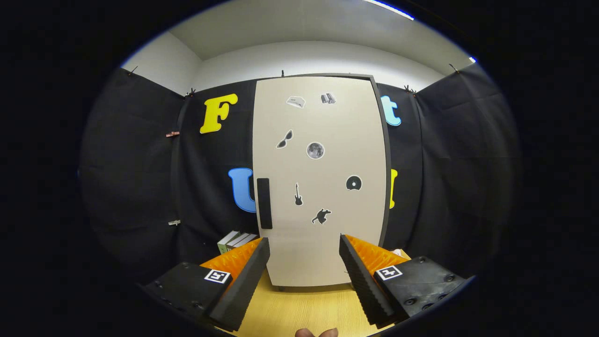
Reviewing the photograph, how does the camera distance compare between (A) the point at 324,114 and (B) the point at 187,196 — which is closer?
(A) the point at 324,114

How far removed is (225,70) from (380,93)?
1288 mm

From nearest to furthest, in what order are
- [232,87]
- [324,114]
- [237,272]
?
[237,272]
[324,114]
[232,87]

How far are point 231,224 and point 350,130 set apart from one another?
0.928 metres

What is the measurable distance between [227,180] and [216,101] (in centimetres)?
65.7

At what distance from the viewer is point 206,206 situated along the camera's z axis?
33.51 inches

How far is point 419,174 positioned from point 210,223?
1.628 meters

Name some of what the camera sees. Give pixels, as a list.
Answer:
- beige cabinet (323, 262)
- dark vertical handle (264, 203)
- light wooden tabletop (299, 308)

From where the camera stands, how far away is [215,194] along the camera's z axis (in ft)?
2.849

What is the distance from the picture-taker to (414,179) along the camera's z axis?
99.0 centimetres

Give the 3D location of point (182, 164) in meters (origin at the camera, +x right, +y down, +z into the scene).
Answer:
(-0.864, -0.086, 0.845)

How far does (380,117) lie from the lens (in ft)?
1.244

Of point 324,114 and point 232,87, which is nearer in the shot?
point 324,114

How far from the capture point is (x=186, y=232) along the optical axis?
811 mm

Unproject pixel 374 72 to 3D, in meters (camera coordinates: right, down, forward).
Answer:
(0.648, -1.069, 0.980)

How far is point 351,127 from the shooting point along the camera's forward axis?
0.378 m

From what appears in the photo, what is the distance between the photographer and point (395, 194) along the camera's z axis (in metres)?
1.013

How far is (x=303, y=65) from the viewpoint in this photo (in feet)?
3.025
